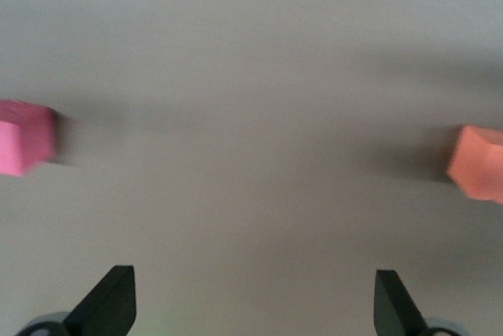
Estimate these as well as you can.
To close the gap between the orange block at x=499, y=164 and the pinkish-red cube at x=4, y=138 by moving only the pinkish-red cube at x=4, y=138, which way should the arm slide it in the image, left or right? right
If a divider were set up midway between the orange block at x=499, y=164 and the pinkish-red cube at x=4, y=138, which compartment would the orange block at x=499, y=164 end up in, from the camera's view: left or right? right
